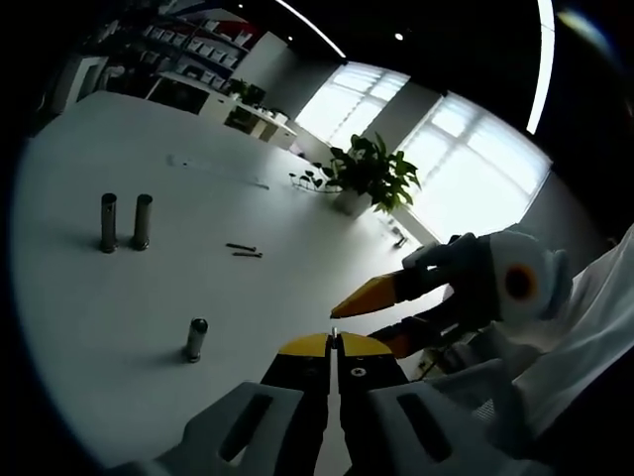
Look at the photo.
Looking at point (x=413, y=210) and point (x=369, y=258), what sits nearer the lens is point (x=369, y=258).
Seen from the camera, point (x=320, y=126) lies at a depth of 11 ft.
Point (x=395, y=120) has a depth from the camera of 8 ft.
